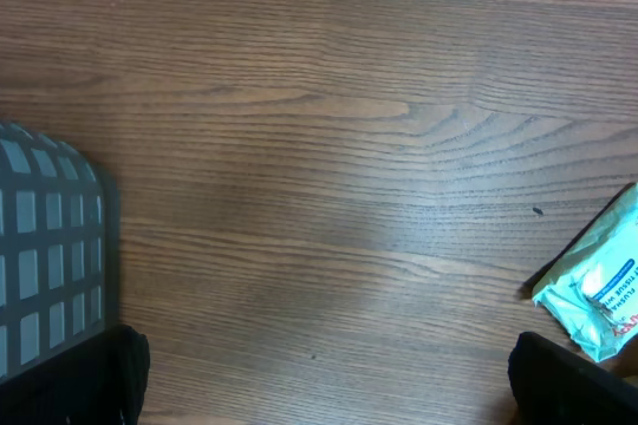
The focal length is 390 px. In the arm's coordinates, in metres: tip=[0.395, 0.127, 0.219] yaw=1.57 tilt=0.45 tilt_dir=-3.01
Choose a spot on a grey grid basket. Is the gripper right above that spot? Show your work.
Grey grid basket: at (25, 202)
Going straight down, the gripper lands at: (341, 252)
Error right in the picture: about -0.173 m
Error up in the picture: about 0.038 m
Picture right, in the arm's axes = (cos(yaw), sin(yaw)) = (cos(1.57), sin(1.57)) = (0.001, 1.000)
Picture up, in the arm's axes = (-sin(yaw), cos(yaw)) = (-1.000, 0.001)
Move = error right * picture right + error up * picture up = -0.173 * (0.001, 1.000) + 0.038 * (-1.000, 0.001) = (-0.038, -0.173) m
Goal = tip + move = (0.395, 0.127) + (-0.038, -0.173) = (0.357, -0.046) m
Length of the move = sqrt((-0.038)^2 + (-0.173)^2) = 0.177 m
Lined up (within 0.02 m)? 0.177 >= 0.02, so no
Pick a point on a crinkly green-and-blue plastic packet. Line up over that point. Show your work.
Crinkly green-and-blue plastic packet: at (613, 279)
Going straight down, the gripper lands at: (341, 252)
Error right in the picture: about 0.200 m
Error up in the picture: about -0.015 m
Picture right, in the arm's axes = (cos(yaw), sin(yaw)) = (cos(1.57), sin(1.57)) = (0.001, 1.000)
Picture up, in the arm's axes = (-sin(yaw), cos(yaw)) = (-1.000, 0.001)
Move = error right * picture right + error up * picture up = 0.200 * (0.001, 1.000) + (-0.015) * (-1.000, 0.001) = (0.015, 0.200) m
Goal = tip + move = (0.395, 0.127) + (0.015, 0.200) = (0.410, 0.327) m
Length of the move = sqrt(0.015^2 + 0.200^2) = 0.201 m
Lined up before the move (within 0.02 m)? 0.201 >= 0.02, so no
